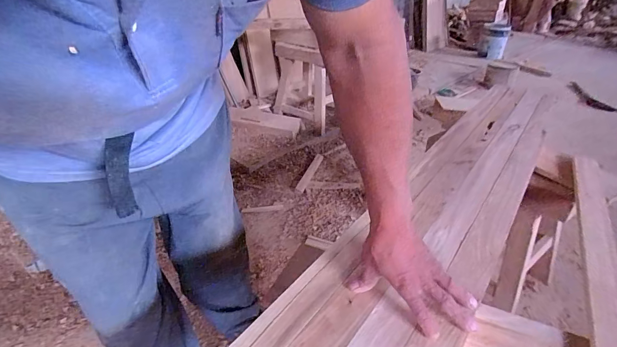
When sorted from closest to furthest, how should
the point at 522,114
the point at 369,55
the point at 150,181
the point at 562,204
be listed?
1. the point at 369,55
2. the point at 150,181
3. the point at 562,204
4. the point at 522,114

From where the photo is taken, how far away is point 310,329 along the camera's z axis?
0.451 metres

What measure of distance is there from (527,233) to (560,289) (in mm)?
379

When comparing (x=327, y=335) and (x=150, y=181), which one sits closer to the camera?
(x=327, y=335)

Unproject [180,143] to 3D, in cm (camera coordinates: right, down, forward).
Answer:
(-21.4, -5.1, 56.5)

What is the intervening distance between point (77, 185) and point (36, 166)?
0.055 meters

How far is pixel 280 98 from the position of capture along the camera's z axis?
2.439 m

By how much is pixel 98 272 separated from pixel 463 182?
2.411ft

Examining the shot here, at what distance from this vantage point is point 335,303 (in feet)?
1.590

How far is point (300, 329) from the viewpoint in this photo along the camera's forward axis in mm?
449

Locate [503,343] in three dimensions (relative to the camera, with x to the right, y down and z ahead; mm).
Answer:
(296, 259, 513)

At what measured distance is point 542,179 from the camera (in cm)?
103.5

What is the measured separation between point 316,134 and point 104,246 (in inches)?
68.79

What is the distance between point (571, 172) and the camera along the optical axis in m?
0.965

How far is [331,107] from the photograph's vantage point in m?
2.178

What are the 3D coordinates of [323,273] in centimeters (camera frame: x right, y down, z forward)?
(2.4, 16.0, 54.0)

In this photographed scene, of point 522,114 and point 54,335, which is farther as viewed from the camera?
point 522,114

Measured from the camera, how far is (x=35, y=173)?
0.441 meters

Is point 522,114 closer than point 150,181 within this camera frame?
No

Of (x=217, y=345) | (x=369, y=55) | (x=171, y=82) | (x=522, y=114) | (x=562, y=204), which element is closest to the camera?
(x=171, y=82)

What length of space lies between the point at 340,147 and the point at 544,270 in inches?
48.57

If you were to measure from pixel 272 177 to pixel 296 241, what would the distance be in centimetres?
49.7

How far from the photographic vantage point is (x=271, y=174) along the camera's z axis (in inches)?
72.82
